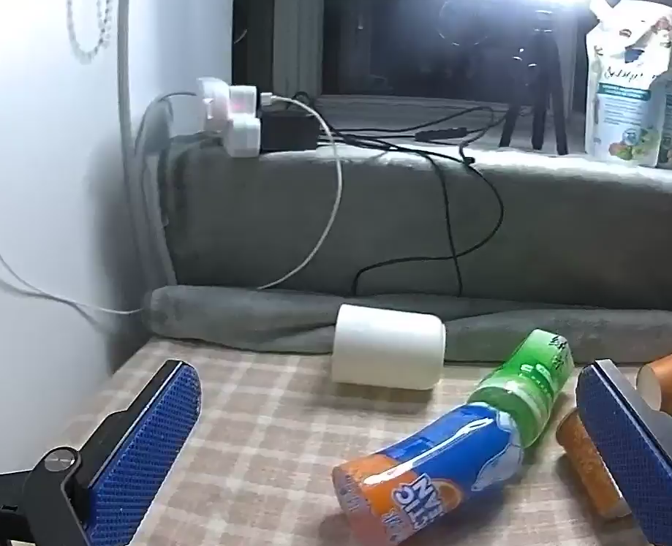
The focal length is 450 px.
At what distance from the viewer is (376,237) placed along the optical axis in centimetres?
45.4

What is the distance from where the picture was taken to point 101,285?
1.531 feet

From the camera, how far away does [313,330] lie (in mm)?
460

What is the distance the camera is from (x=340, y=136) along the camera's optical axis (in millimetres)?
472

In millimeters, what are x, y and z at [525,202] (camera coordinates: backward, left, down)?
(-407, -184, -68)

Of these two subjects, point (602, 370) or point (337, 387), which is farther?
point (337, 387)

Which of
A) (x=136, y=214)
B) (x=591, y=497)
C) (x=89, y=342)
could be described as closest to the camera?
(x=591, y=497)

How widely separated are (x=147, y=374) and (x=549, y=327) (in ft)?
1.342

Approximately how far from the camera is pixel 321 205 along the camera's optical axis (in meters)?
0.452

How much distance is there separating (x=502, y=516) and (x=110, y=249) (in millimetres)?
472

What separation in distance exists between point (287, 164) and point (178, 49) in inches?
10.82

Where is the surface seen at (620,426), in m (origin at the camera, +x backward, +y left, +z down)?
(-0.076, -0.058, 0.034)

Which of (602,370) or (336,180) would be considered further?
(336,180)

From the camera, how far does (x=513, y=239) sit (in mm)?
424

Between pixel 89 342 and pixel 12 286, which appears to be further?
pixel 89 342

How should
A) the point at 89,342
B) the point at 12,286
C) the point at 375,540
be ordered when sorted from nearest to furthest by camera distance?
the point at 375,540
the point at 12,286
the point at 89,342

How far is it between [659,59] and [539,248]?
0.303 metres

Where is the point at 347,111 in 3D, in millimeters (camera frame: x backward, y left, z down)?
(-1128, -25, -422)

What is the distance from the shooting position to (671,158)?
45.9 centimetres

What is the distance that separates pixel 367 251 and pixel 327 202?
0.215 ft

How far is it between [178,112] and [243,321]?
0.309m

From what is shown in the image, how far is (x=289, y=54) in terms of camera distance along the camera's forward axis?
105.3 centimetres

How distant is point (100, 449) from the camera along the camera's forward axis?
0.076 metres
